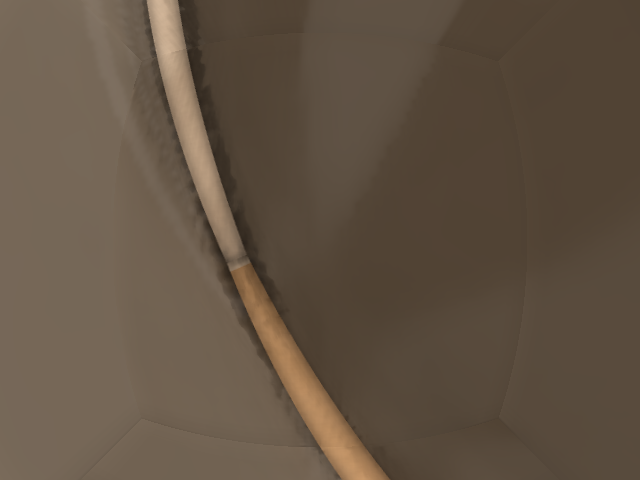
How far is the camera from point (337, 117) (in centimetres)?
9.3

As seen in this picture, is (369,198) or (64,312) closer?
(64,312)

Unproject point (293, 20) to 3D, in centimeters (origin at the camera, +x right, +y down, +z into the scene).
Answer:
(-1.1, -9.4, 8.5)

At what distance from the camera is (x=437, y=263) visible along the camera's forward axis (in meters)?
0.077

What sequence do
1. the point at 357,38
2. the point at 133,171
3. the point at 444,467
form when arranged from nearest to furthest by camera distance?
the point at 357,38 < the point at 133,171 < the point at 444,467

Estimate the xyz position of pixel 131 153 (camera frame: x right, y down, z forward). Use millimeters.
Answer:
(-79, -36, 87)

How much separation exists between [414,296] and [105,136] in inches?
4.79

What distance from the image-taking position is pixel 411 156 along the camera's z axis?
0.069 metres

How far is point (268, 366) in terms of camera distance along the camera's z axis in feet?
1.350

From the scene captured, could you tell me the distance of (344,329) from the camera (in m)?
0.198

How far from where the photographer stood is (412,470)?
197 millimetres

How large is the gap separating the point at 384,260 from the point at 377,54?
0.251ft

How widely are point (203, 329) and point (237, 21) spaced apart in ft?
0.654

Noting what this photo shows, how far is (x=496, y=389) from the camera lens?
66 millimetres

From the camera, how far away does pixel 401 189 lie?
79 millimetres

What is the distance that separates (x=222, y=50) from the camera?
0.199 m

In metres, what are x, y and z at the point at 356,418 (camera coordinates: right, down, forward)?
(0.057, 0.280, 0.346)

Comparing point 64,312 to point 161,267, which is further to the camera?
point 161,267

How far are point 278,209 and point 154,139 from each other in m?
0.123

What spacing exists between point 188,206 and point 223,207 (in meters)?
0.558

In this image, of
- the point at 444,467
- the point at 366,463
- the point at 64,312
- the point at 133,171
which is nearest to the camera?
the point at 64,312

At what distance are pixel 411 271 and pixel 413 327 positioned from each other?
30mm

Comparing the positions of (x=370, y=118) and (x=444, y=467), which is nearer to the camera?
(x=370, y=118)
